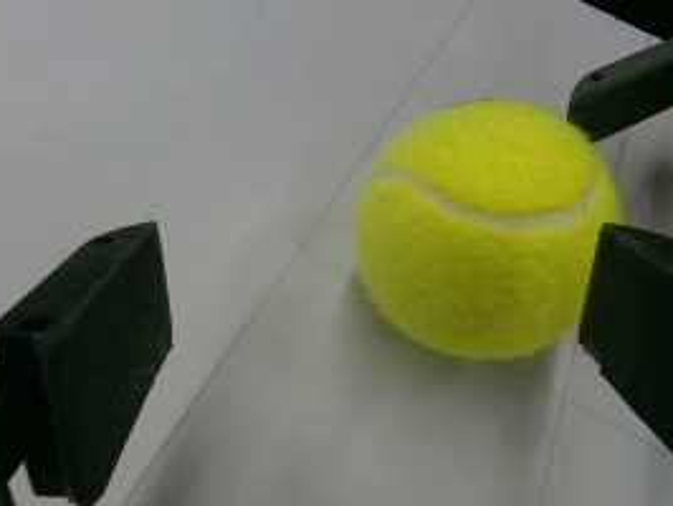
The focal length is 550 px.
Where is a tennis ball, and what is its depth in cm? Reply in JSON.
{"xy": [489, 198], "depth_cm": 11.6}
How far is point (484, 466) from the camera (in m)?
0.148
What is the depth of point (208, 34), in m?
0.211
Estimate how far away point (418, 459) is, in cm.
14.4
